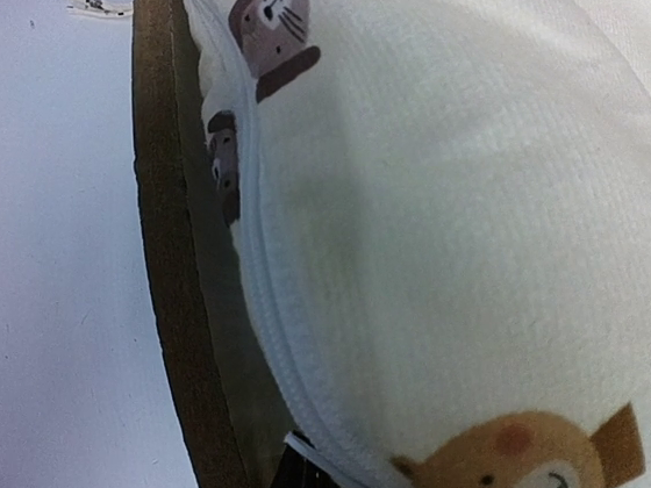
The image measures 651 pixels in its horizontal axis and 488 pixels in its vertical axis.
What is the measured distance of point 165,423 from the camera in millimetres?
217

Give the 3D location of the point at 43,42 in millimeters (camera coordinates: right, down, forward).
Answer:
(-251, -180, 258)

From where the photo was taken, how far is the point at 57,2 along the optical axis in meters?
0.27

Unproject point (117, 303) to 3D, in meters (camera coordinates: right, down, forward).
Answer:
(-0.133, 0.038, 0.228)

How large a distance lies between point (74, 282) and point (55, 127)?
12.3cm

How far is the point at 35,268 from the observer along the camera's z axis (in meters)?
0.23

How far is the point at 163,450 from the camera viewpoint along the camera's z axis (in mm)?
214

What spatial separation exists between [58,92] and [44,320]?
17.7cm

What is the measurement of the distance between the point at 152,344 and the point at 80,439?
0.09 meters

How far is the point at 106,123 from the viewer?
0.25 meters

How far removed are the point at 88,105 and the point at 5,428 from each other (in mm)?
255

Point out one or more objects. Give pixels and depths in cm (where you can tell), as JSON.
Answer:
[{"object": "wooden side rail", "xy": [162, 227]}, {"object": "small white clip", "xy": [95, 2], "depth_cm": 26.3}]

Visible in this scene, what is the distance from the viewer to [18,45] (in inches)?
10.11

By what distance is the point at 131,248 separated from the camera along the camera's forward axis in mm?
234

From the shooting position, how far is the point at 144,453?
8.39 inches

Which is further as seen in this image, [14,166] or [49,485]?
[14,166]

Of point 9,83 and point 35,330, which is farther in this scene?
point 9,83
